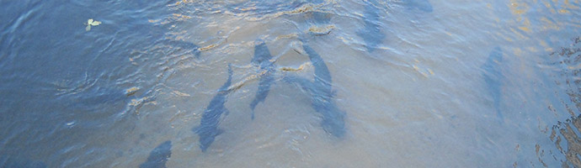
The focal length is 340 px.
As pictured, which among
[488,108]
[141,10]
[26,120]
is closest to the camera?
[26,120]

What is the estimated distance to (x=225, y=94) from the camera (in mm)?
4887

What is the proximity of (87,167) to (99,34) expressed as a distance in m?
2.54

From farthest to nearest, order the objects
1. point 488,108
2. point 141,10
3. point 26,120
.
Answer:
point 141,10
point 488,108
point 26,120

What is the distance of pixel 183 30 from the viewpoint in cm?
583

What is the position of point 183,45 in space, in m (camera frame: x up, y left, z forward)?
(0.62, 1.75, 5.55)

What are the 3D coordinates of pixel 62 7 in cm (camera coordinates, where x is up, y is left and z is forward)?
(136, 401, 599)

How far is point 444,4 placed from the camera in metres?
7.32

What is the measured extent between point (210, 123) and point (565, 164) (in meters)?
4.66

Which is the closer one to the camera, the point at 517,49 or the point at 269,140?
the point at 269,140

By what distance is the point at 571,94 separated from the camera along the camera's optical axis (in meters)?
5.45

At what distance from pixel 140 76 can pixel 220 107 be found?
4.38 feet

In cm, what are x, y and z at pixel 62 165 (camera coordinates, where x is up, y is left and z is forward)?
(-94, 262, 392)

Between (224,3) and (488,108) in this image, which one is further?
(224,3)

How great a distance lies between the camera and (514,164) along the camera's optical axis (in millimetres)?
4418

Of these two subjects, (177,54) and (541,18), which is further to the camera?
(541,18)

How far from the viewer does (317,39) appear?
605cm

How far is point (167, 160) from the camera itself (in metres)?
4.05

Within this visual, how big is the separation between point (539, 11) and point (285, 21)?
5.57 m

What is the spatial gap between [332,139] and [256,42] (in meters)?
2.29

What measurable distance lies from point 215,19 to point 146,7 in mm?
1316

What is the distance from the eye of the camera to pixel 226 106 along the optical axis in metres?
4.73

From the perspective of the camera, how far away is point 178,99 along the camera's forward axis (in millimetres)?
4754
